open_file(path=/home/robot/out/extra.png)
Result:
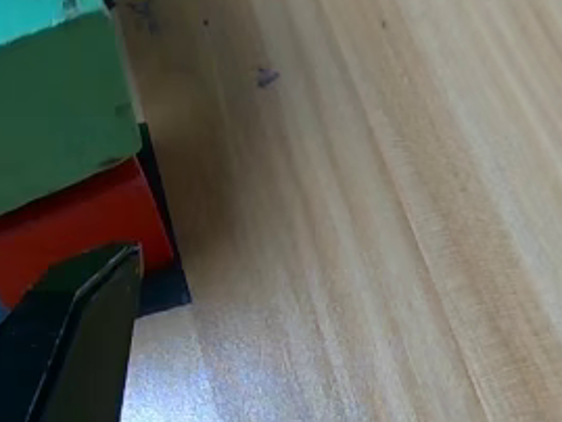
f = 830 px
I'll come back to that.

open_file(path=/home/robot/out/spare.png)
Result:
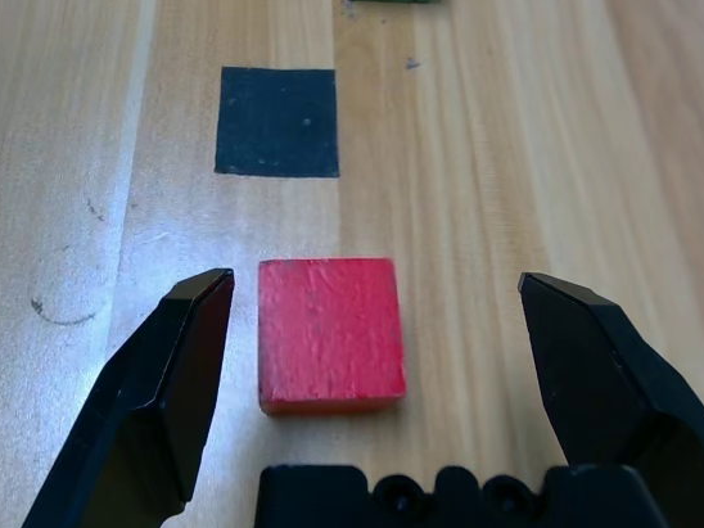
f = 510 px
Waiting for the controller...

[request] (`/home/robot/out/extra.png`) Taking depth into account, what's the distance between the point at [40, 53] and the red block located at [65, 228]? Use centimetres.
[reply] 4.8 cm
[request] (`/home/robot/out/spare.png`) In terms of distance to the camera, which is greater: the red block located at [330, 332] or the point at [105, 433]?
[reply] The red block located at [330, 332]
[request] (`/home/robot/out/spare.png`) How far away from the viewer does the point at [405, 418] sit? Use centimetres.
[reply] 16.8 cm
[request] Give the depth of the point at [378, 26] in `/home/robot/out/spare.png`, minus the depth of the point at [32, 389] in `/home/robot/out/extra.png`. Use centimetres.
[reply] 15.3 cm
